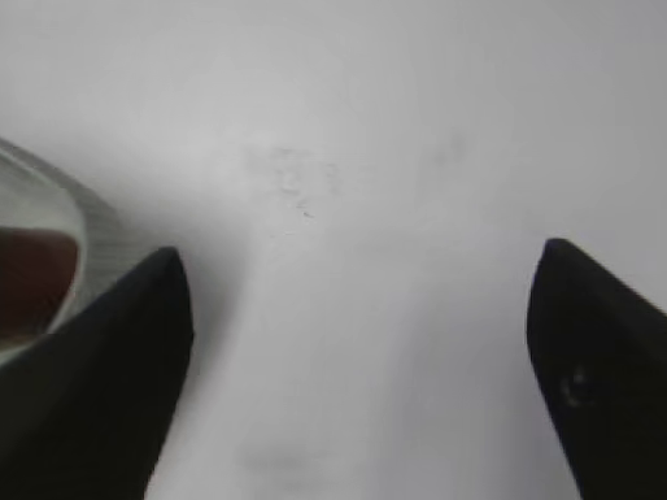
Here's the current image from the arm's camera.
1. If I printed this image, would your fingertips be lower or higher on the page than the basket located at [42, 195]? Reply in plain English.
In the image, the fingertips appear lower than the basket located at [42, 195].
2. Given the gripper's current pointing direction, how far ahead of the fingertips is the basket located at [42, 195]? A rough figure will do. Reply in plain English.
Around 0.28 metres to go.
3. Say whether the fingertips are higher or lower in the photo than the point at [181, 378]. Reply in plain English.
The fingertips are higher in the photo.
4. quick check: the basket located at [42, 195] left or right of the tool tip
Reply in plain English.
That's left.
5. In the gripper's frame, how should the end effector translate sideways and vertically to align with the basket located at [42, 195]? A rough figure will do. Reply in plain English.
Go 0.20 metres to the left and 0.12 metres down.
